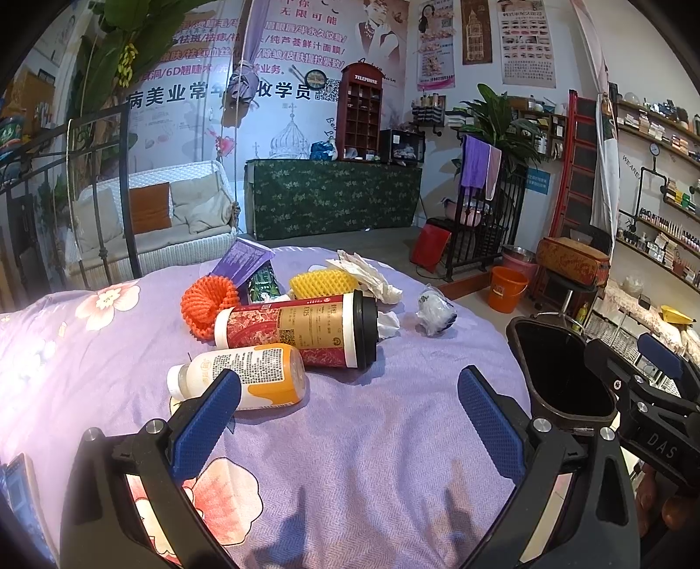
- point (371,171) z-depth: 8.6 feet
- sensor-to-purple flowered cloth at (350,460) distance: 0.6 feet
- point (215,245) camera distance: 4.4 feet
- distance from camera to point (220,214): 4.6 feet
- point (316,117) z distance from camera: 8.1 feet
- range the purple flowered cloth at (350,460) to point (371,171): 9.3 feet
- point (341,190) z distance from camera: 8.3 feet
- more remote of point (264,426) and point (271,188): point (271,188)
